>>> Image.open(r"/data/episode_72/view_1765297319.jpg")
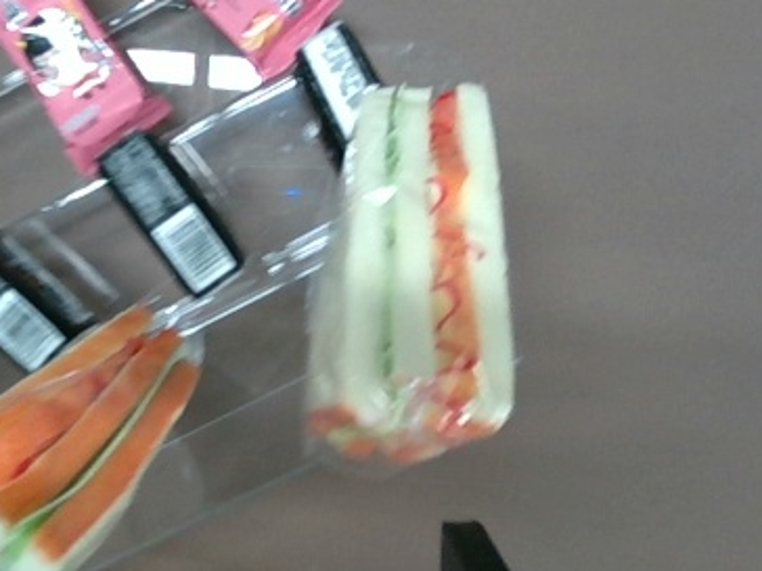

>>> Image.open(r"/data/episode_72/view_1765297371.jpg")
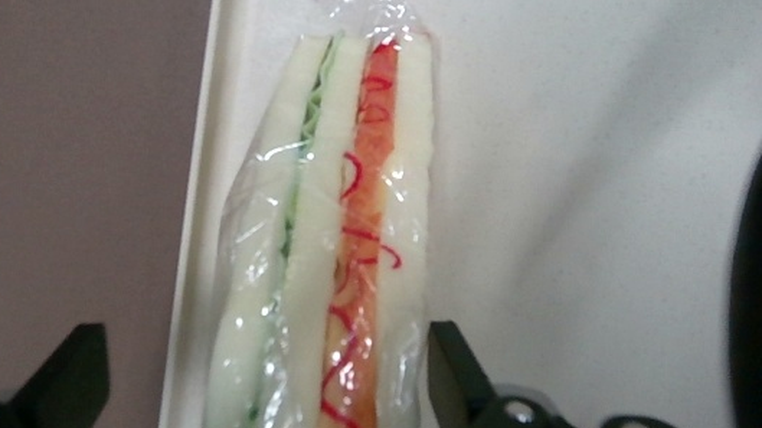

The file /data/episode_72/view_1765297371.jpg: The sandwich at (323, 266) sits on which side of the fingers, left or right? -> right
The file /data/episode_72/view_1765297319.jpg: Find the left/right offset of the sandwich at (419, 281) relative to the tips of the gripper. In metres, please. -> right by 0.058 metres
